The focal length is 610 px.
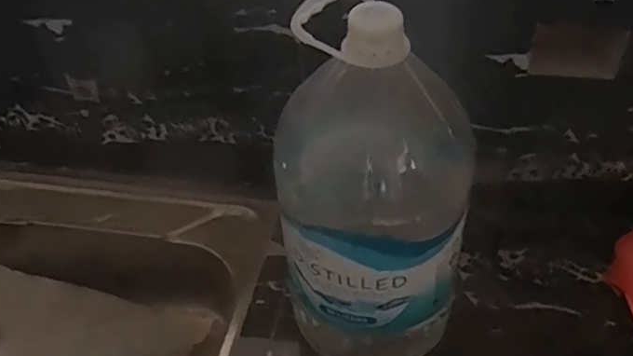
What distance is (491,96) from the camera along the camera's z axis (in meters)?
0.75

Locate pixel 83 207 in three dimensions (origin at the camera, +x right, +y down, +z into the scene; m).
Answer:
(-0.368, 0.046, 1.007)

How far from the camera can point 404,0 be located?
0.71m

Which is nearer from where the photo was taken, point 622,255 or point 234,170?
point 622,255

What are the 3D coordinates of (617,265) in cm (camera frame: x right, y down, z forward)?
(40.3, 11.7, 79.3)

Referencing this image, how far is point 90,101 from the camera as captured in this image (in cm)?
92.7

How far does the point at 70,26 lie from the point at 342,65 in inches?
20.75

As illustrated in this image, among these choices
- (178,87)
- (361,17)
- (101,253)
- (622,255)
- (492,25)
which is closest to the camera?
(361,17)

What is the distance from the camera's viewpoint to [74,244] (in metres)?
1.02

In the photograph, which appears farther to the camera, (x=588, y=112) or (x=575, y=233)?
(x=575, y=233)

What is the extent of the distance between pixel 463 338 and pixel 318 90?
1.283ft

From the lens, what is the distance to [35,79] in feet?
3.00

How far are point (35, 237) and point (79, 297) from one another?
0.12m

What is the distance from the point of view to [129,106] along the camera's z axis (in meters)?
0.93

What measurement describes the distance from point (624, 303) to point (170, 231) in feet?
2.15

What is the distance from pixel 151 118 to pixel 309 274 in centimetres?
44.9

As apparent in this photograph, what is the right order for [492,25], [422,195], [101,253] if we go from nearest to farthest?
[422,195] → [492,25] → [101,253]

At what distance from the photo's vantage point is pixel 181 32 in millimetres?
791

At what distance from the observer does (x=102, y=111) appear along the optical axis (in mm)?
946

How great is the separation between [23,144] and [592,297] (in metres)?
0.90

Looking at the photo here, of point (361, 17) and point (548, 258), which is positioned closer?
point (361, 17)

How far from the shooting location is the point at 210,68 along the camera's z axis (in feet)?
2.81

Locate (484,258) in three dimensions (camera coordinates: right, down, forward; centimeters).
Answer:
(23.4, 11.2, 83.9)
